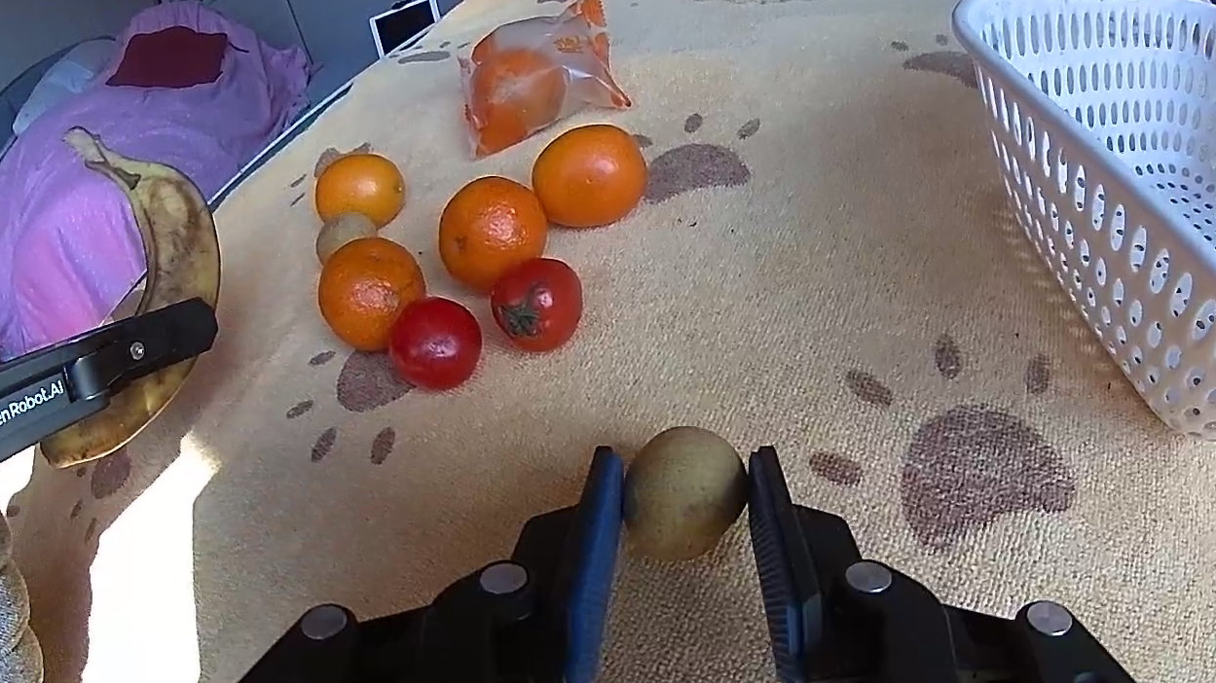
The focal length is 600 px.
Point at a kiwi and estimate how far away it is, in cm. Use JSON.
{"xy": [683, 493], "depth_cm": 11.2}
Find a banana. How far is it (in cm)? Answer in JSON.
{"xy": [175, 221], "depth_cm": 15.9}
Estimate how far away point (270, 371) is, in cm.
20.5
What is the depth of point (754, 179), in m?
0.23
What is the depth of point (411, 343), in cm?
17.0
